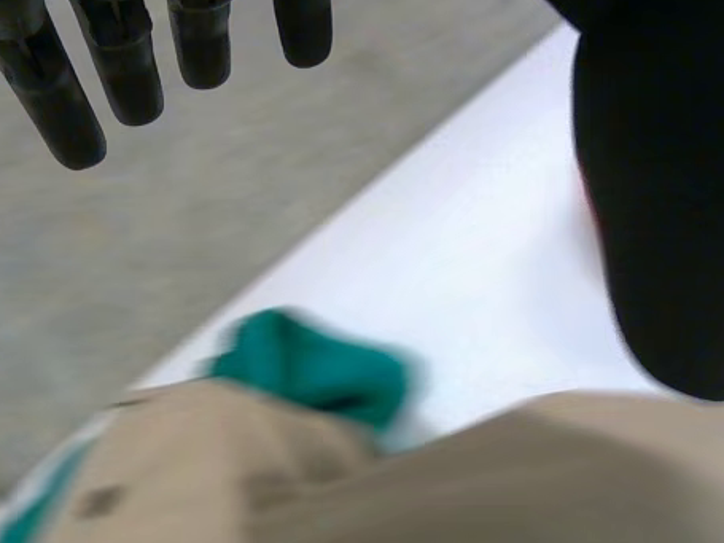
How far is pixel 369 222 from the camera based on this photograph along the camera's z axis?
632mm

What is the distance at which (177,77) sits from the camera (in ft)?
1.980

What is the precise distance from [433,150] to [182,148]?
0.864 feet

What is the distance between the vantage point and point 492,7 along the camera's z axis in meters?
0.731

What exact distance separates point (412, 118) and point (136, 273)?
0.349m

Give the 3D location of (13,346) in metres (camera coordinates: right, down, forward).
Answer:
(-0.349, 0.075, 0.600)

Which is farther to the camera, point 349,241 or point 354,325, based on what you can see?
point 349,241

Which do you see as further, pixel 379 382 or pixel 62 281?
pixel 62 281

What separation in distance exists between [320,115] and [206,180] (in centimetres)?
14.1

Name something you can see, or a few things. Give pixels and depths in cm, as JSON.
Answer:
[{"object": "green cloth", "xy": [315, 368], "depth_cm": 36.9}]

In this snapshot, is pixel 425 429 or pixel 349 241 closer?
pixel 425 429

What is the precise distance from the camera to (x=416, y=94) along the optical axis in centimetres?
71.6

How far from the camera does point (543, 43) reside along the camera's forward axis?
0.751 m

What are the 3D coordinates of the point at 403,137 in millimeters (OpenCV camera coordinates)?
(46, -150, 719)

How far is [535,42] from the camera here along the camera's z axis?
76.0cm

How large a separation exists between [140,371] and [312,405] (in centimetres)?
37.1

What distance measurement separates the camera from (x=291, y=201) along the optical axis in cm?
68.4

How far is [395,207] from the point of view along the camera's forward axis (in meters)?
0.624
